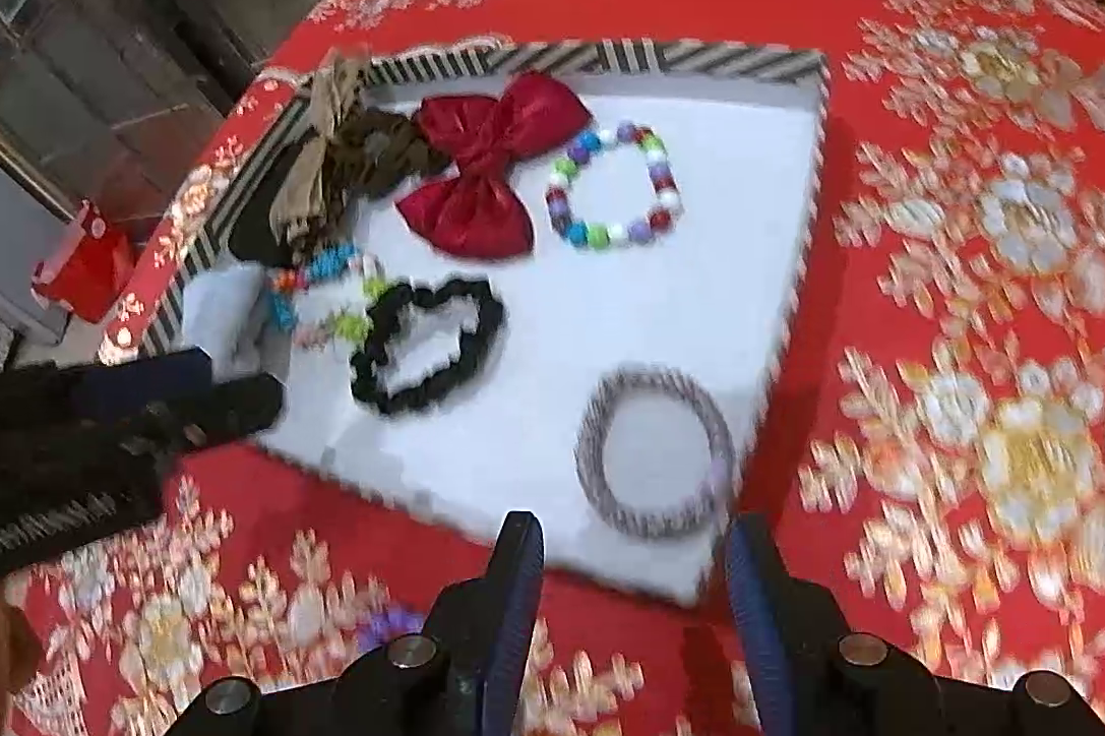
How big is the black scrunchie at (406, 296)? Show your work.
Real size ≈ 6.4 cm
Edge pixels: (387, 415), (454, 277)
Apparent size = sqrt((454 - 387)^2 + (415 - 277)^2) = 153 px
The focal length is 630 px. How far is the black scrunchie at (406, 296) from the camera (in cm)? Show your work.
Distance from the camera = focal length * real size / apparent size = 630 * 6.4 / 153 = 26.4 cm
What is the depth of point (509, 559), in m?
0.10
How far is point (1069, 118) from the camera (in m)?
0.24
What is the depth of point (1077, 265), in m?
0.21
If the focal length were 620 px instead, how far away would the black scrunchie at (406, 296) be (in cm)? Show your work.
Distance from the camera = focal length * real size / apparent size = 620 * 6.4 / 153 = 25.9 cm
